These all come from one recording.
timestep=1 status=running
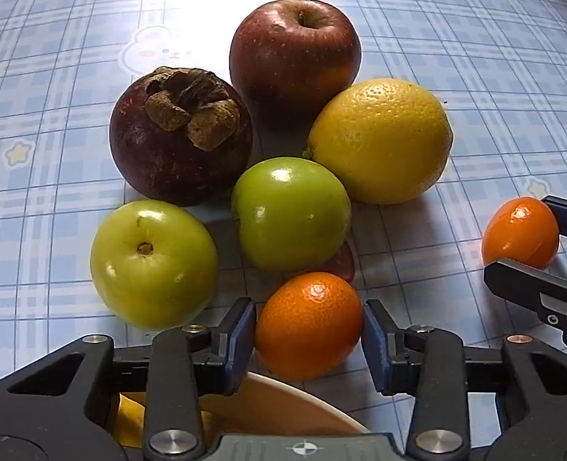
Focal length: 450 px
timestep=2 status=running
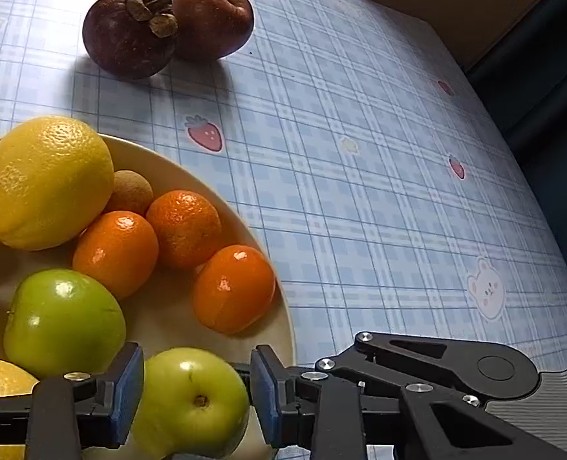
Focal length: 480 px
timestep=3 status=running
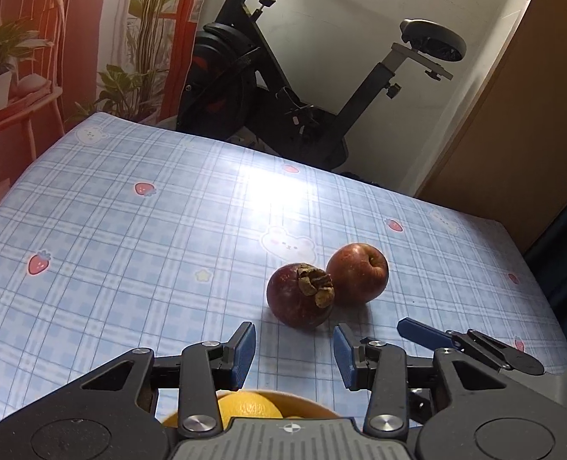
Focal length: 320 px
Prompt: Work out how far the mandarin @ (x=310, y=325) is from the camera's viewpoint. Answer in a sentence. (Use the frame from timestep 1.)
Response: That's 13.8cm.

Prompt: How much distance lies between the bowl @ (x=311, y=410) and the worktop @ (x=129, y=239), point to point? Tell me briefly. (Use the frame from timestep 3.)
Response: roughly 23.9cm

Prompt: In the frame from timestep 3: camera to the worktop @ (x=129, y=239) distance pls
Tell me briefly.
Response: About 30.1cm.

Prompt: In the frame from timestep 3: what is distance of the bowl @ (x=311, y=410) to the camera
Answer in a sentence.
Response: That's 20.5cm.

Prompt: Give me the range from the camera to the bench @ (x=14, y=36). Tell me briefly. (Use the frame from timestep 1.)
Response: About 24.4cm from the camera.

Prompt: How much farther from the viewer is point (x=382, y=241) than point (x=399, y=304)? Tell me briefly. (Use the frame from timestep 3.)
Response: Around 7.8cm, I think.

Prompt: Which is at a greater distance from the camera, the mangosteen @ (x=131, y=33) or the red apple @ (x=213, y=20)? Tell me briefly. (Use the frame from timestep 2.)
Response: The red apple.

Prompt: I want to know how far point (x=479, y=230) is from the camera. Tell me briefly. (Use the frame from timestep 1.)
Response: 21.2cm or so.

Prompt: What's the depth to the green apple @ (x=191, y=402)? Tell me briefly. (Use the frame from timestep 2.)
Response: 15.8cm from the camera.

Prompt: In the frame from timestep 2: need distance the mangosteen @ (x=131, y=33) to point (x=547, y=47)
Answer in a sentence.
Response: It comes to 69.8cm.

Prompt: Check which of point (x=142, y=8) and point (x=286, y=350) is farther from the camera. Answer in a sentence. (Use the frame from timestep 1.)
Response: Point (x=142, y=8) is the more distant one.

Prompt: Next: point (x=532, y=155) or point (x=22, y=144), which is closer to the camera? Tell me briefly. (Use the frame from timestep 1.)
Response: Point (x=22, y=144), I think.

